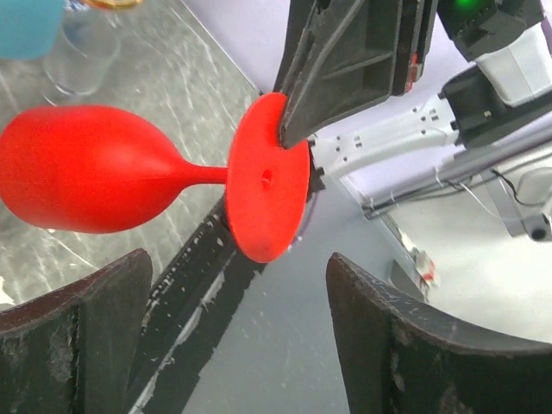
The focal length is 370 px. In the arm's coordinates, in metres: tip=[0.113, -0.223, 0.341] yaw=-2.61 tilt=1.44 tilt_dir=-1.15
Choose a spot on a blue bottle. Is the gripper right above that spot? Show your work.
Blue bottle: at (8, 28)
Where the gripper would land: (237, 253)
Gap right in the picture ≈ -0.114 m
Gap up in the picture ≈ 0.182 m
Picture right, in the arm's axes = (cos(yaw), sin(yaw)) = (cos(-2.61), sin(-2.61)) = (-0.862, -0.507)
Picture up, in the arm's axes = (-sin(yaw), cos(yaw)) = (0.507, -0.862)
Move = gap right × picture right + gap up × picture up = -0.114 × (-0.862, -0.507) + 0.182 × (0.507, -0.862) = (0.191, -0.099) m
Target = tip + move = (0.113, -0.223) + (0.191, -0.099) = (0.304, -0.322) m
Distance to move = √(0.191² + (-0.099)²) = 0.215 m
Lined up (within 0.02 m)? 0.215 ≥ 0.02, so no
